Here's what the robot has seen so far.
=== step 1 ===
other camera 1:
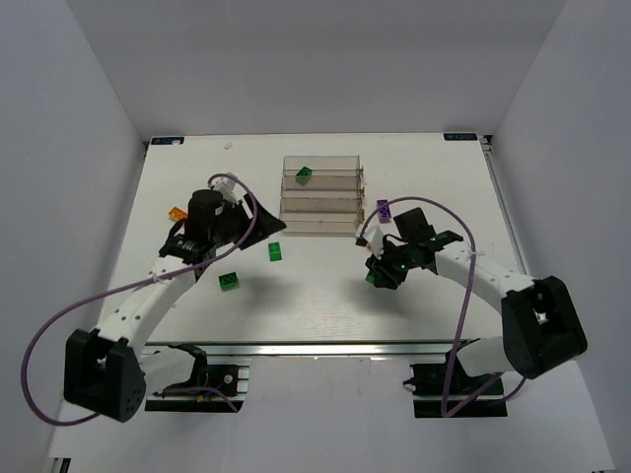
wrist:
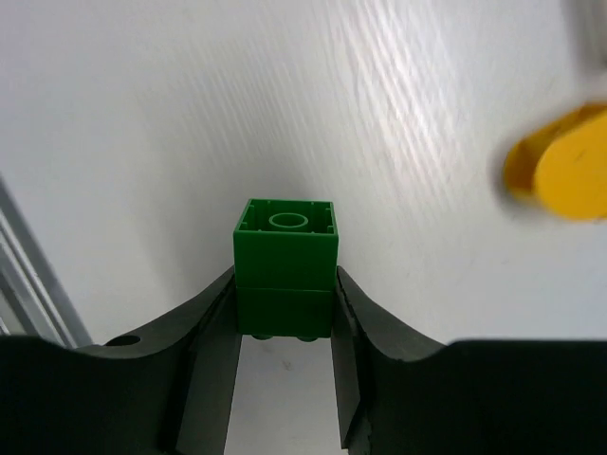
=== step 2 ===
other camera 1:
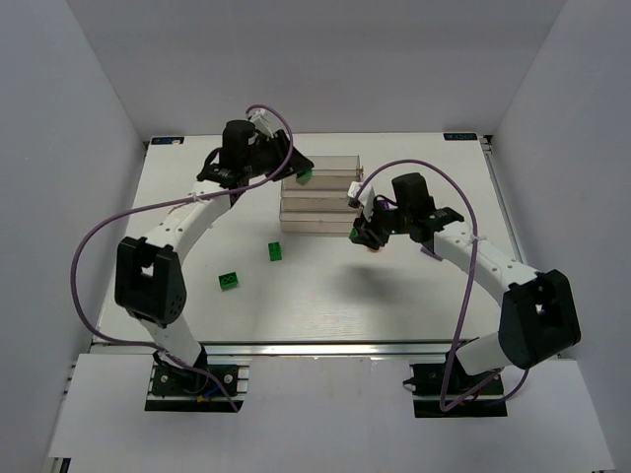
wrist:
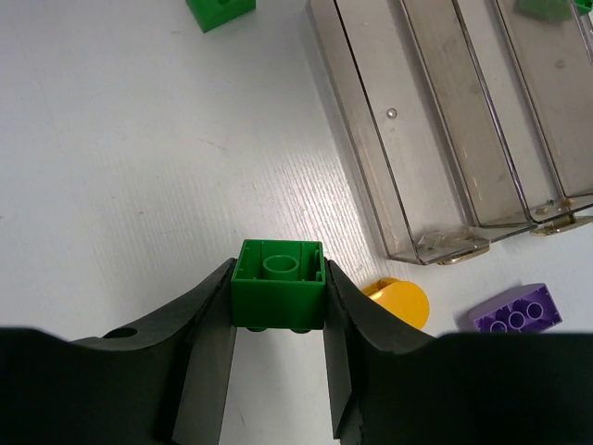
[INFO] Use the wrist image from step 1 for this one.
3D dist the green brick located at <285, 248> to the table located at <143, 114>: 12.4 cm
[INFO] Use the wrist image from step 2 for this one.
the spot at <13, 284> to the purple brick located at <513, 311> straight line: 37.3 cm
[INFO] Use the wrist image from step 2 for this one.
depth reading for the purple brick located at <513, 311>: 27.1 cm
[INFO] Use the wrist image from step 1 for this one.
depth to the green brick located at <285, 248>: 11.5 cm
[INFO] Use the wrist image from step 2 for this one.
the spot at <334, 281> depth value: 11.8 cm
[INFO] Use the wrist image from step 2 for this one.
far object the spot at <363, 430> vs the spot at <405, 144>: the spot at <405, 144>
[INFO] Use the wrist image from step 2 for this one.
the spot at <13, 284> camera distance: 26.4 cm
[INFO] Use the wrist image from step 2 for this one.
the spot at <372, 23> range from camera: 29.5 cm
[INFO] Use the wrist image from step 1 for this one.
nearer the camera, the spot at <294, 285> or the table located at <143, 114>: the spot at <294, 285>
